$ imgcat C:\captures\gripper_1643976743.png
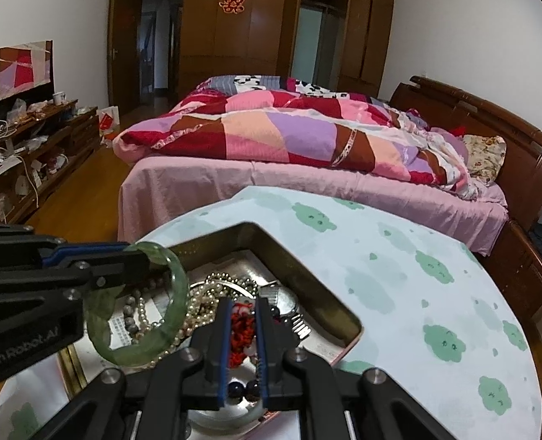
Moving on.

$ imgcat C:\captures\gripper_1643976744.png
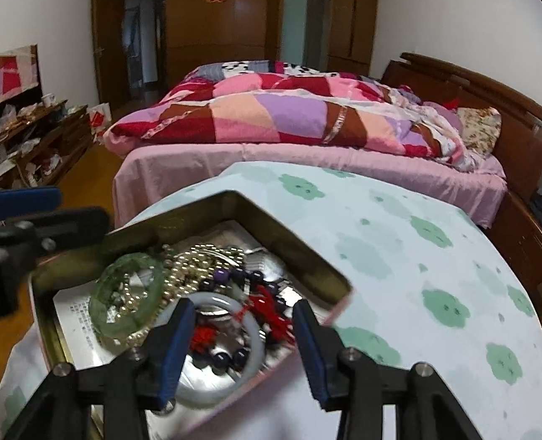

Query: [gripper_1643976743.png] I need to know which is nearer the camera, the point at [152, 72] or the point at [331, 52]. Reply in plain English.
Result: Looking at the point at [152, 72] and the point at [331, 52], the camera sits closer to the point at [331, 52].
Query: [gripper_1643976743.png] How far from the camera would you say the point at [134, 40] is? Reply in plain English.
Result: The photo places the point at [134, 40] at a depth of 2.58 meters.
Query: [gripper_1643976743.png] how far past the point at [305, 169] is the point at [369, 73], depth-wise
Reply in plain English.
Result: Measured from the camera, the point at [369, 73] sits behind the point at [305, 169] by 2.01 meters.
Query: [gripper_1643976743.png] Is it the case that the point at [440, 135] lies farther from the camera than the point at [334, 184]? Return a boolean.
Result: true
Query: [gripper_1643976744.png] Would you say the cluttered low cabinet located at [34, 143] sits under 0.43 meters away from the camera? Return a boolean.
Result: false
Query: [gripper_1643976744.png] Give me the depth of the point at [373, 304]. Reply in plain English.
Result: By my estimate, the point at [373, 304] is 0.21 meters from the camera.
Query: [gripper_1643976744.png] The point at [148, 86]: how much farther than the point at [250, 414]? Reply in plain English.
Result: The camera's distance to the point at [148, 86] is greater than its distance to the point at [250, 414] by 3.63 meters.
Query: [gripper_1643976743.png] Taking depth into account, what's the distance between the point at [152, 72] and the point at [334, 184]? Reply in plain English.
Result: Taking depth into account, the point at [152, 72] and the point at [334, 184] are 4.51 meters apart.
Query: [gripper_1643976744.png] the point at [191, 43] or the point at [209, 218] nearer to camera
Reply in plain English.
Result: In the depth comparison of the point at [191, 43] and the point at [209, 218], the closer one is the point at [209, 218].
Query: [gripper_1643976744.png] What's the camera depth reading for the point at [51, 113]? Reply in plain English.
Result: In camera coordinates, the point at [51, 113] has a depth of 1.22 meters.
